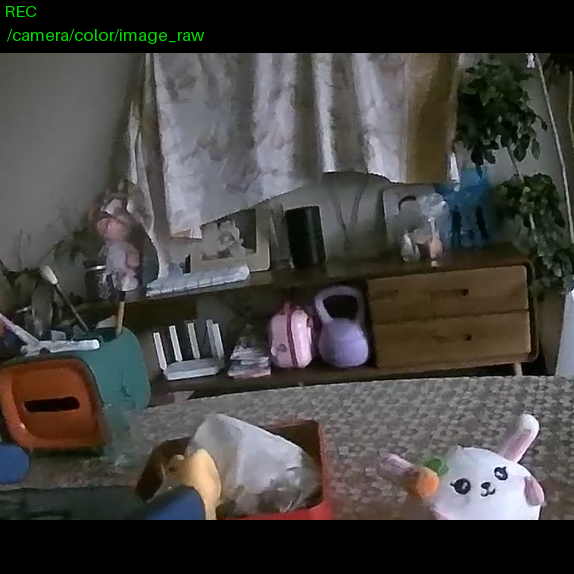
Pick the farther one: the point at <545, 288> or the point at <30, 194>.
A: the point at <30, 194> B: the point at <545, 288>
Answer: A: the point at <30, 194>
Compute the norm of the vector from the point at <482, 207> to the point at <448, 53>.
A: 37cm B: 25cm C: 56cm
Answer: C: 56cm
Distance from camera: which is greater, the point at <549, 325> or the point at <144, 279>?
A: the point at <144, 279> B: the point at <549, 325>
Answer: A: the point at <144, 279>
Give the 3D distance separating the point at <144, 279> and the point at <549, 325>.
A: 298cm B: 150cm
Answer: B: 150cm
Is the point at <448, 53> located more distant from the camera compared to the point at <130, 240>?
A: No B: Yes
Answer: A: No
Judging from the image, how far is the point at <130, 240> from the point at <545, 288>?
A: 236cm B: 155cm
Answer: B: 155cm
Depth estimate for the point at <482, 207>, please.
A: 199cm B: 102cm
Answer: A: 199cm
